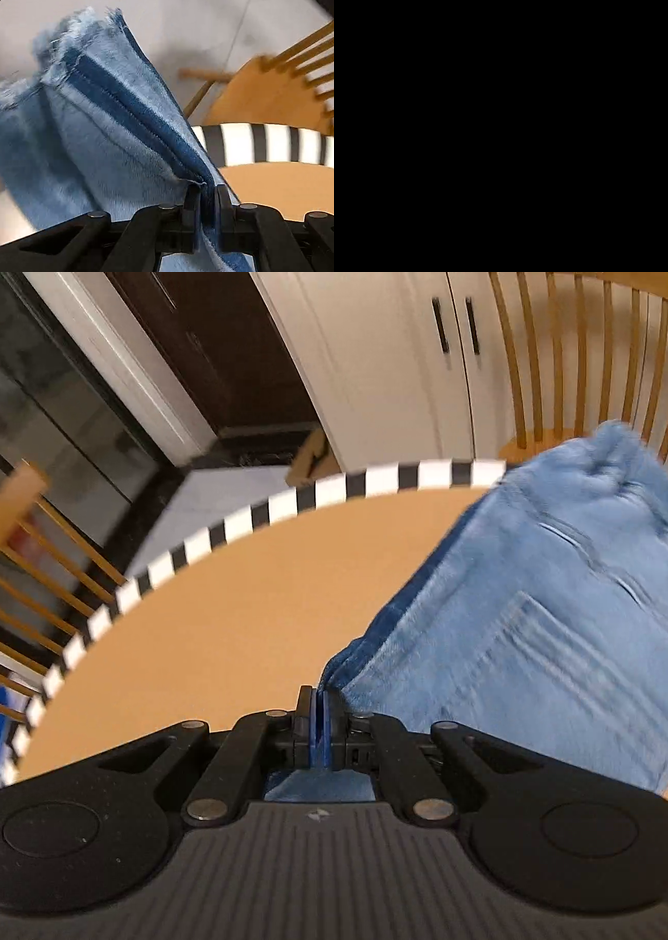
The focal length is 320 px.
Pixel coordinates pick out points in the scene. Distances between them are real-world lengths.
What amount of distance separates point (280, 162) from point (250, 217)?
20.7 centimetres

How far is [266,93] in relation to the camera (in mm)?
761

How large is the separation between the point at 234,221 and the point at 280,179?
211 mm

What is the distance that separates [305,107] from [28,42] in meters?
0.812

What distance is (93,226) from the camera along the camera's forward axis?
0.299 feet

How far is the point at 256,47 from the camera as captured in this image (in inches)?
49.45

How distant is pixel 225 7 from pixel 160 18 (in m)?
0.303

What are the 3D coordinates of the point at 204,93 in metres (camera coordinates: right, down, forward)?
(0.123, -0.141, 1.079)

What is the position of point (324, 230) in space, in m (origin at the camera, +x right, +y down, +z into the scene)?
(0.044, 0.028, 0.083)

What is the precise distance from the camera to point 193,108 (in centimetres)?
105.3

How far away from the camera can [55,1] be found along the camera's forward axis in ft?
2.996

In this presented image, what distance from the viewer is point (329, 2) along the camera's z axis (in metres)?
1.548

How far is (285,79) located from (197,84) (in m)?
0.390

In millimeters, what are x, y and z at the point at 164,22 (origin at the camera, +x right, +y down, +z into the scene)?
(-14, -390, 1077)

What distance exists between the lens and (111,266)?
0.231 ft

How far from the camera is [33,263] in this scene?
69 mm

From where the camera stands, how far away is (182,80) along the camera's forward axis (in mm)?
1090
